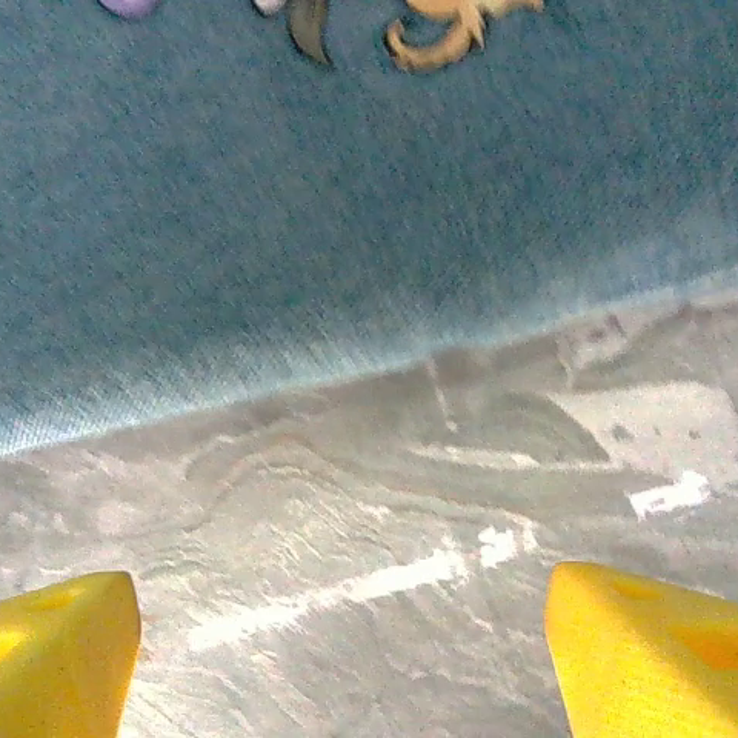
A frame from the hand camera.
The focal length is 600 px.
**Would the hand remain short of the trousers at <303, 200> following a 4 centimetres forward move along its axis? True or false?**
True.

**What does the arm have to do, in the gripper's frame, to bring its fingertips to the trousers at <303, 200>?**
Left: 0.7 centimetres / up: 5.1 centimetres / forward: 5.3 centimetres.

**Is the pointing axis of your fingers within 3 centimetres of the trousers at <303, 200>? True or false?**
False.

